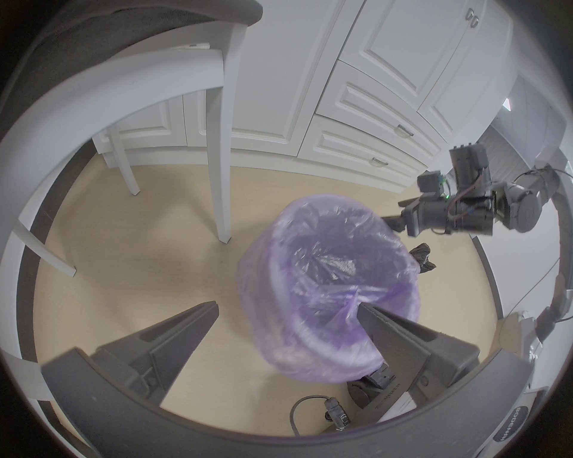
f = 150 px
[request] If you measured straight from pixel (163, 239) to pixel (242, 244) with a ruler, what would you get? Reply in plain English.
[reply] Approximately 22.1 centimetres.
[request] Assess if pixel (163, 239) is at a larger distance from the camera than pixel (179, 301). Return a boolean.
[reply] True
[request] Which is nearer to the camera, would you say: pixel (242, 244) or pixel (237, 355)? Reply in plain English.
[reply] Pixel (237, 355) is in front.
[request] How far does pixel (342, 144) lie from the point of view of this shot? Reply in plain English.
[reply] 53.8 centimetres, roughly.
